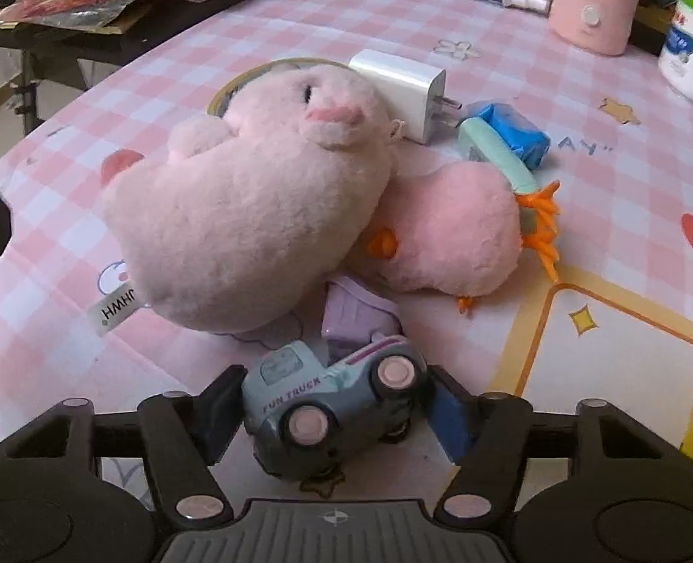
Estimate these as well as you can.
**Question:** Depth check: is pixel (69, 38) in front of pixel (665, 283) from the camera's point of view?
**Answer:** nope

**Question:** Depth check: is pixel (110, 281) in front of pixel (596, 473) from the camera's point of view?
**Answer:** nope

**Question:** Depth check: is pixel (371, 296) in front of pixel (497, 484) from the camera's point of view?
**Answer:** nope

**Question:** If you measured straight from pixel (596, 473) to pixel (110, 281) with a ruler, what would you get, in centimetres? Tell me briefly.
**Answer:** roughly 21.1 cm

